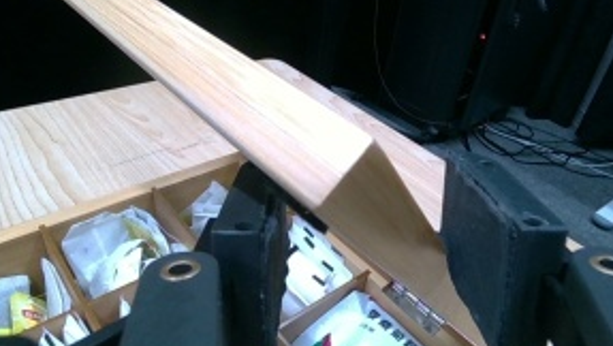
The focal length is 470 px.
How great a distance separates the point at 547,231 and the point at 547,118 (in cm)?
235.9

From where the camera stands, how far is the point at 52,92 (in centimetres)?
96.7

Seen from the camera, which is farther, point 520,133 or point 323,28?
point 520,133

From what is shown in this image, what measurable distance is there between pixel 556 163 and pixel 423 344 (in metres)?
1.911

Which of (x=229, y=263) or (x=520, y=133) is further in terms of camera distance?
(x=520, y=133)

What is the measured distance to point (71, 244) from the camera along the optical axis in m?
0.287

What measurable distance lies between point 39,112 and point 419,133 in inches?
62.28

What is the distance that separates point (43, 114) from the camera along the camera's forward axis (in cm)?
51.8

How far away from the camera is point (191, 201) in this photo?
0.343 m

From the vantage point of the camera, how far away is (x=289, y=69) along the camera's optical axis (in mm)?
691

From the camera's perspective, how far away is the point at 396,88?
1796 mm

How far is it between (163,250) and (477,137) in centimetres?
190.3

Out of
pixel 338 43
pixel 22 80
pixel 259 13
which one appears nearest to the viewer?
pixel 22 80

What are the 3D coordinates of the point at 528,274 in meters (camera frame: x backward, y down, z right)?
(-0.070, 0.016, 0.034)

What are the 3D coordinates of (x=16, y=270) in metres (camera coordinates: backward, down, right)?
(-0.282, 0.057, -0.170)

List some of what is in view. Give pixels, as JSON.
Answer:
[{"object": "lid", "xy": [227, 107]}]

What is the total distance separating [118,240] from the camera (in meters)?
0.296

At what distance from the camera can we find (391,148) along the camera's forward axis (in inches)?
21.39
